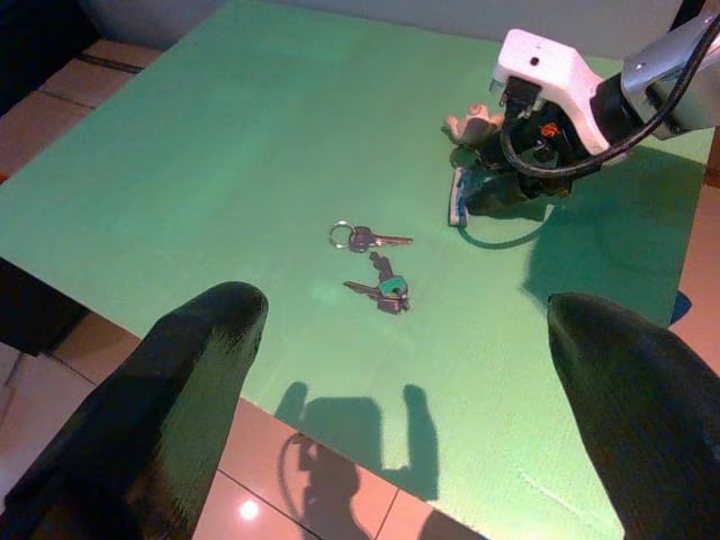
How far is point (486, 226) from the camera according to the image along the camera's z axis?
1.174ft

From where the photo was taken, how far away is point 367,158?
415mm

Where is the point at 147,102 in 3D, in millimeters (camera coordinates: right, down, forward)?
(-241, -192, 508)

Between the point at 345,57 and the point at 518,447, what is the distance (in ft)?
1.413

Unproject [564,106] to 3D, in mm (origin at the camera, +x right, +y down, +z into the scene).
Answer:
(124, -103, 278)

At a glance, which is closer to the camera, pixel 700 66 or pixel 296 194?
pixel 700 66

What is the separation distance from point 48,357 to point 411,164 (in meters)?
0.935

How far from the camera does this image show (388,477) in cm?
26.9

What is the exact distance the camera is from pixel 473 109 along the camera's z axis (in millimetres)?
393

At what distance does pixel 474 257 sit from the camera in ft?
1.130

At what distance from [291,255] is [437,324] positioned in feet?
0.417

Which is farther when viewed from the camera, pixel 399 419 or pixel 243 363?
pixel 399 419

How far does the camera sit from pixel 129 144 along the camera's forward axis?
470 mm

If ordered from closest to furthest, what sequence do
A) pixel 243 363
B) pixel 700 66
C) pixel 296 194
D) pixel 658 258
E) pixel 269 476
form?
pixel 243 363 < pixel 700 66 < pixel 658 258 < pixel 296 194 < pixel 269 476

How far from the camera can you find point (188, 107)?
494 mm

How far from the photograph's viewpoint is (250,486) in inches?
31.64

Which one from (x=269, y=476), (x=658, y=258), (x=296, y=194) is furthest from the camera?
(x=269, y=476)

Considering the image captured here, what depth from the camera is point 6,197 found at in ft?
1.466

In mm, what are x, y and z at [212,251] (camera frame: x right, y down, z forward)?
(-125, -19, 378)

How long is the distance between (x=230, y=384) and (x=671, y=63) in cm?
28.0

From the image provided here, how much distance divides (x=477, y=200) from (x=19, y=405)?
1.009 metres

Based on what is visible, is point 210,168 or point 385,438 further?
point 210,168

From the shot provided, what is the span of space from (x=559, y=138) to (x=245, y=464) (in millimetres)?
757
